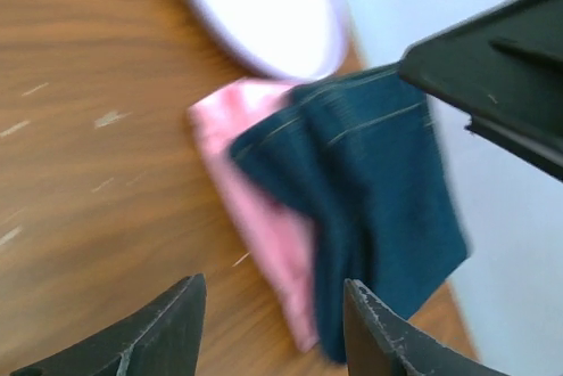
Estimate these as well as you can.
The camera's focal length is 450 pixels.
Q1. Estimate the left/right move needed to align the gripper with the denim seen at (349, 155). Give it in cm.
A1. right by 4.8

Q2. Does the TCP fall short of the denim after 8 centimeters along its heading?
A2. yes

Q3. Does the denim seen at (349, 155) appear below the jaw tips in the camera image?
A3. no

